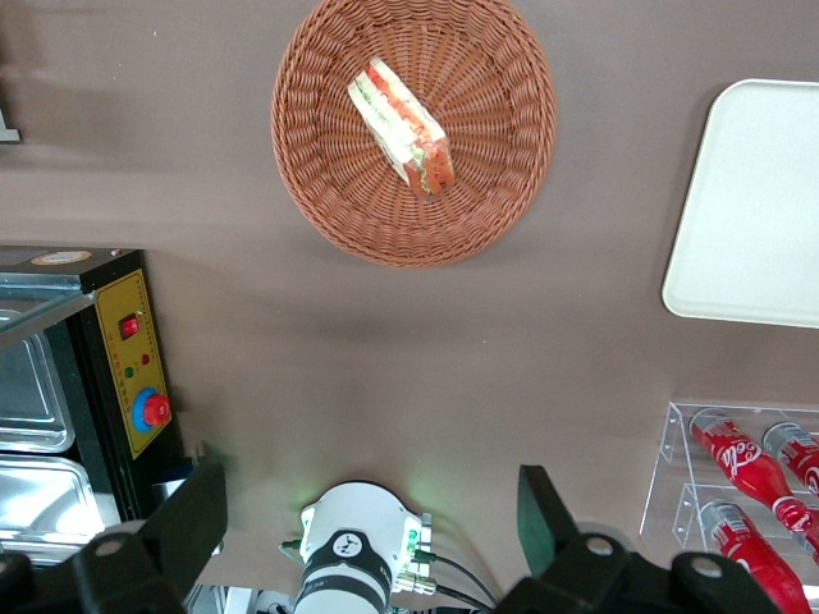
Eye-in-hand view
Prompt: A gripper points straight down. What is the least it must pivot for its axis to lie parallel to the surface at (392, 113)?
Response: Around 45 degrees

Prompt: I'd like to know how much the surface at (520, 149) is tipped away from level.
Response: Around 56 degrees

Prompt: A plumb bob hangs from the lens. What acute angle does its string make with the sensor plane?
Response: Around 68 degrees

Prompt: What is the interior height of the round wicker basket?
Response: Around 4 cm

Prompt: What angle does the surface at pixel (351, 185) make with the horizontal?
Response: Around 3 degrees

